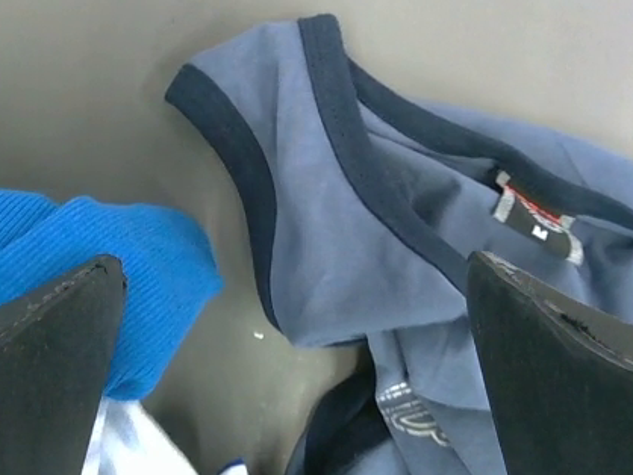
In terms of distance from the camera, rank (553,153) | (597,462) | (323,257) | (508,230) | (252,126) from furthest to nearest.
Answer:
(553,153) → (508,230) → (252,126) → (323,257) → (597,462)

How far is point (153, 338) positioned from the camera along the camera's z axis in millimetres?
157

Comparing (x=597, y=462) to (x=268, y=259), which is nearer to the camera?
(x=597, y=462)

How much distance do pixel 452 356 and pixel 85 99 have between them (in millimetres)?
172

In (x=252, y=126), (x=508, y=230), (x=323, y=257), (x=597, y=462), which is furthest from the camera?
(x=508, y=230)

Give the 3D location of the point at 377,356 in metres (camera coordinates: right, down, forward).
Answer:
(0.023, 0.045, 0.229)

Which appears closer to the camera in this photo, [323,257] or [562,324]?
[562,324]

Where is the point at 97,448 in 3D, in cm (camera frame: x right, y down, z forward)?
(-5.3, 5.1, 14.5)

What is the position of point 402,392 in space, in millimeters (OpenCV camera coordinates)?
(33, 60, 239)

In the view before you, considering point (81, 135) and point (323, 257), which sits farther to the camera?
point (81, 135)

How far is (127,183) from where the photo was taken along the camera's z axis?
0.240 metres

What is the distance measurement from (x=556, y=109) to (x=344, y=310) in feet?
0.559

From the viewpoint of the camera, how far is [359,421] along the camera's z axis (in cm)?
24.7

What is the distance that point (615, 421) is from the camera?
0.273 feet

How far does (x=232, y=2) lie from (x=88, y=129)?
0.271ft

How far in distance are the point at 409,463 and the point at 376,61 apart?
0.170 meters

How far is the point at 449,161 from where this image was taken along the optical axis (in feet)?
0.873

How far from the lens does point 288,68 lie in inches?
8.66

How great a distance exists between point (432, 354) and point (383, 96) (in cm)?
11.2

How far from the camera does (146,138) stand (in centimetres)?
24.1

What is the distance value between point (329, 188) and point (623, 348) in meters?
0.133

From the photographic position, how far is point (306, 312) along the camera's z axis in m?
0.206

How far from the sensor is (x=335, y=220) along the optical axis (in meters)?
0.208
